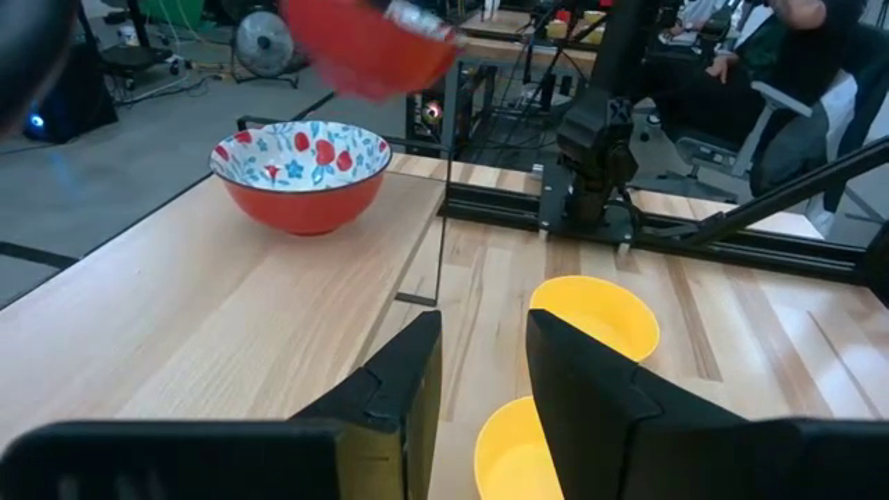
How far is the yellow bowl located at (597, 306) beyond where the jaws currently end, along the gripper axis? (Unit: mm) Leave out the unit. 326
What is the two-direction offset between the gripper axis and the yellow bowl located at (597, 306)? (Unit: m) right: 0.146, then down: 0.156
